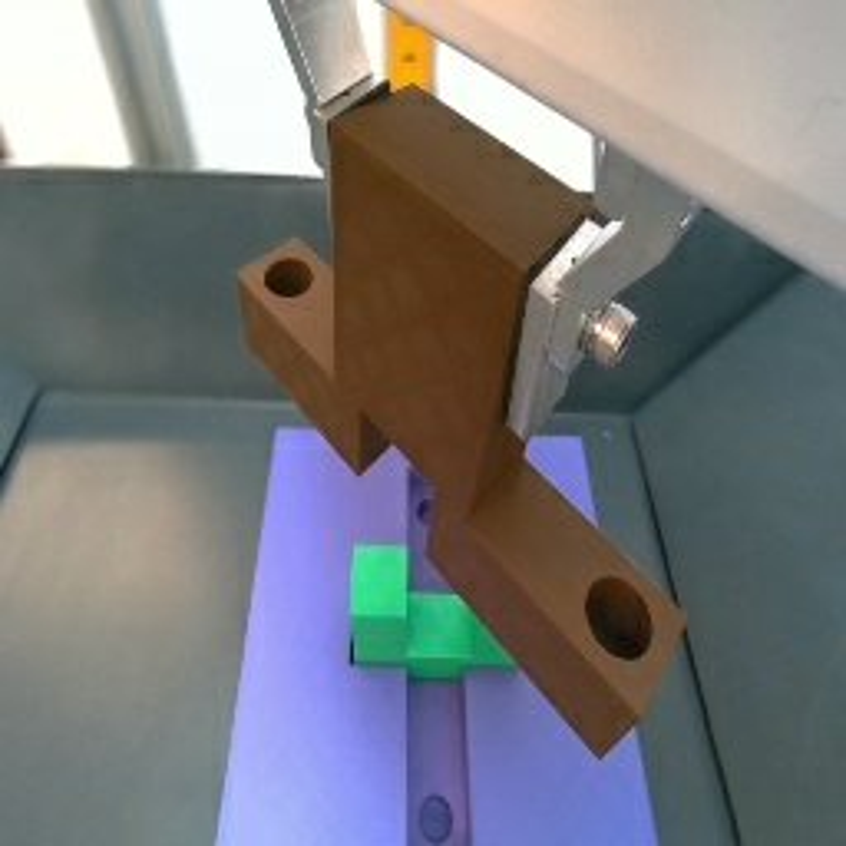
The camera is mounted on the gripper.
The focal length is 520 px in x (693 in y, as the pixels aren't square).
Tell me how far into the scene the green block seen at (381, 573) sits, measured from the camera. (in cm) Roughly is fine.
28 cm

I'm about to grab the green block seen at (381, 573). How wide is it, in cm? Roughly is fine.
3 cm

